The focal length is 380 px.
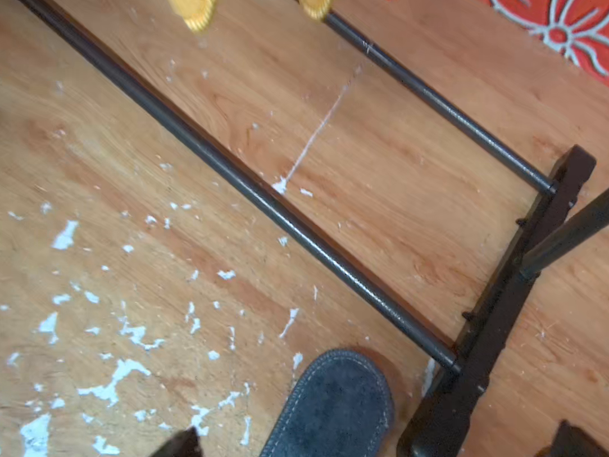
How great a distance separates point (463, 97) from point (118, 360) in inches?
14.57

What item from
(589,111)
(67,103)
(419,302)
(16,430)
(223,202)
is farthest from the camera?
(589,111)

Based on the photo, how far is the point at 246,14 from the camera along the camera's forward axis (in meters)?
0.400

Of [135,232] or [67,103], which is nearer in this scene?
[135,232]

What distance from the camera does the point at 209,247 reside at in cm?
28.7

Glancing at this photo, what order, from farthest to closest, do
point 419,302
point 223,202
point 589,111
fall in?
point 589,111
point 223,202
point 419,302

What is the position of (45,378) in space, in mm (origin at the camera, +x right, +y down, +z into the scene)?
(-141, 79, 244)

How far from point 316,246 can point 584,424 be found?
23.4 centimetres

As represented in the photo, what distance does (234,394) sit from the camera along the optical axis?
0.244 meters

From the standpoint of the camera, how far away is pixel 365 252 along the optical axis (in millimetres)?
293

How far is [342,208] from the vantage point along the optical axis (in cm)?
31.0

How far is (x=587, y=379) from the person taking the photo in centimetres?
25.7

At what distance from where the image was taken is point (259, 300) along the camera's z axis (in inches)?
10.69

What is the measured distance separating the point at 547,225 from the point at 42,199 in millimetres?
379

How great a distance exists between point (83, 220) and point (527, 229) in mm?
336

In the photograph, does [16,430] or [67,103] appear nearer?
[16,430]

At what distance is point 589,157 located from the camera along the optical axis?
12.93 inches

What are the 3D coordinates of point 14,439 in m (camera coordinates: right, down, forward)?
(-0.148, 0.104, 0.230)

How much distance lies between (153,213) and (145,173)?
3.3 centimetres

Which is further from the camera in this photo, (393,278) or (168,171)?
(168,171)

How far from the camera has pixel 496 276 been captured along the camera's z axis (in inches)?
10.75

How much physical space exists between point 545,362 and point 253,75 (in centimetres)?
34.0

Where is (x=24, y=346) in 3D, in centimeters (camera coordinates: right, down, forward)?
(-15.6, 6.4, 25.1)
